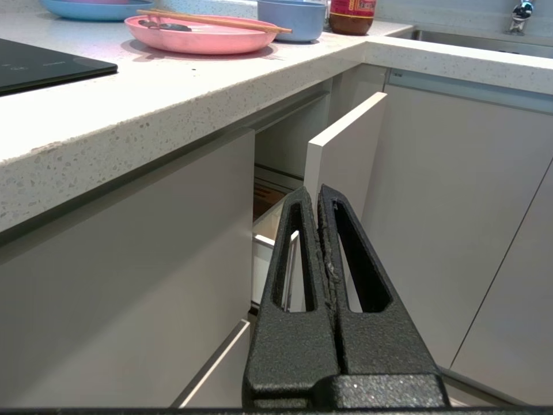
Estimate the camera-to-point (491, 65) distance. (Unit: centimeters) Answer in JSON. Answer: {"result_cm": 60.0}
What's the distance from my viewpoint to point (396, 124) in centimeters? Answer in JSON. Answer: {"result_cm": 73.4}
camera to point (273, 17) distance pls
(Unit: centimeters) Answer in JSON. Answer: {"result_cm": 57.5}
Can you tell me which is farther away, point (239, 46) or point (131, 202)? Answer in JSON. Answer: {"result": "point (239, 46)"}
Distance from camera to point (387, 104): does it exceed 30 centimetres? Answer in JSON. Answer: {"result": true}
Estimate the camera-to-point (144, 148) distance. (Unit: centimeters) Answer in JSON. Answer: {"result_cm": 28.7}
